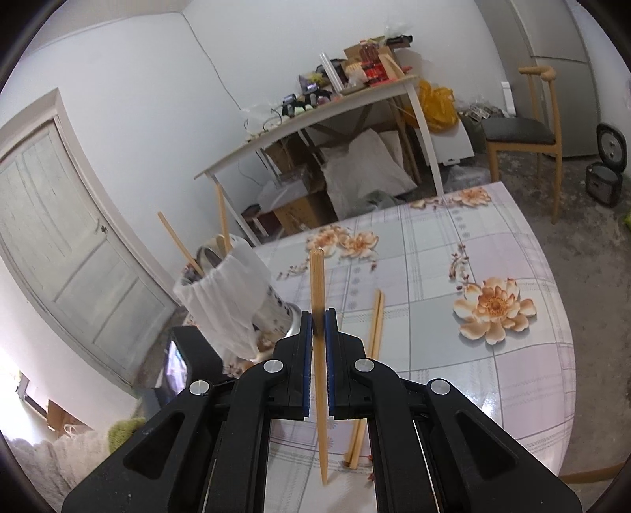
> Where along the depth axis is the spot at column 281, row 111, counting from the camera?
roughly 4.2 feet
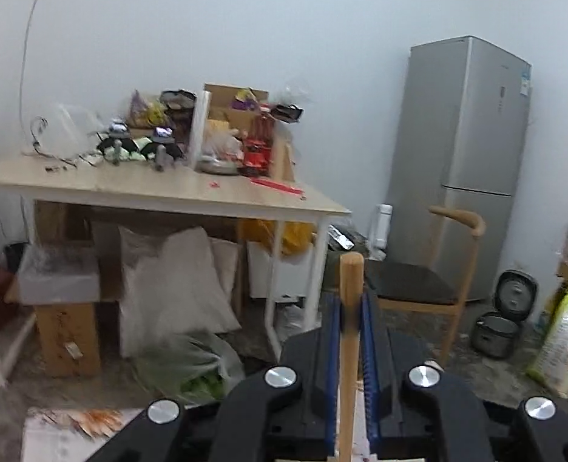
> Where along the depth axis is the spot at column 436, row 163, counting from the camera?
roughly 6.4 feet
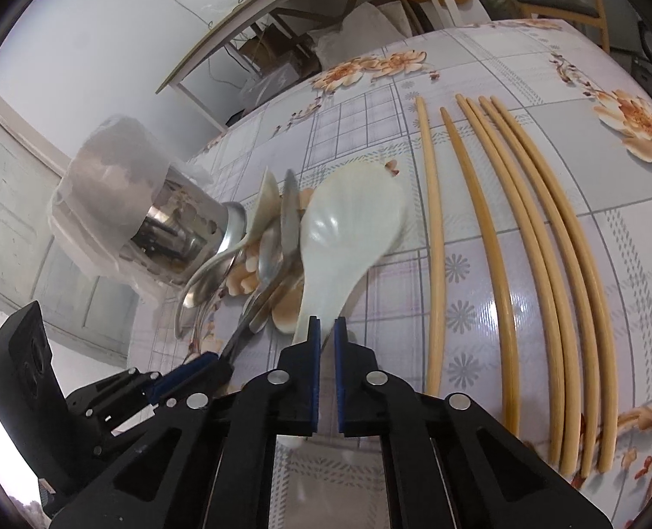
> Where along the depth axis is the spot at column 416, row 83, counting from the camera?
roughly 0.7 feet
